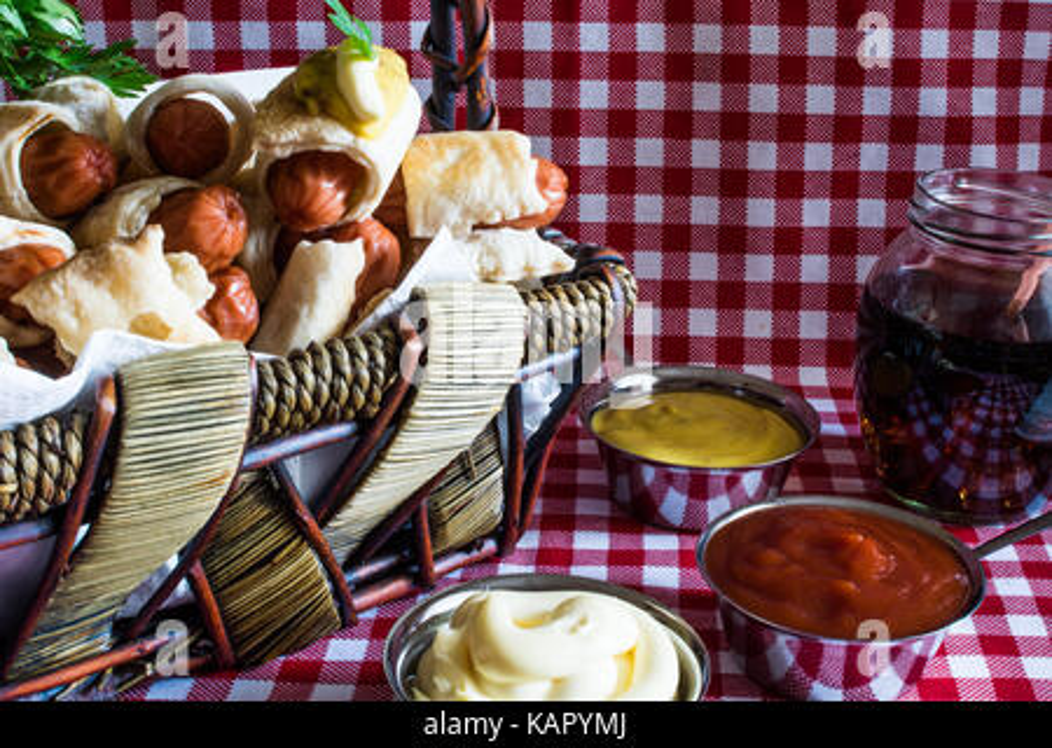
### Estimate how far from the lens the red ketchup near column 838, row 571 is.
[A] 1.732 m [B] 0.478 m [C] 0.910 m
[B]

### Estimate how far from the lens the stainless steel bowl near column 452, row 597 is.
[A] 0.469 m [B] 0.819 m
[A]

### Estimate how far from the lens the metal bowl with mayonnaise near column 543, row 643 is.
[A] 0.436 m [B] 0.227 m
[A]

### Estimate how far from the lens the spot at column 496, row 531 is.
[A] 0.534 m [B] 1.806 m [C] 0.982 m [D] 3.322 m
[A]

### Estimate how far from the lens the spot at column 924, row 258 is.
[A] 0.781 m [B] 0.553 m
[B]

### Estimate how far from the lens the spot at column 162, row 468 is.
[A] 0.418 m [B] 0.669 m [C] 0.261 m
[A]

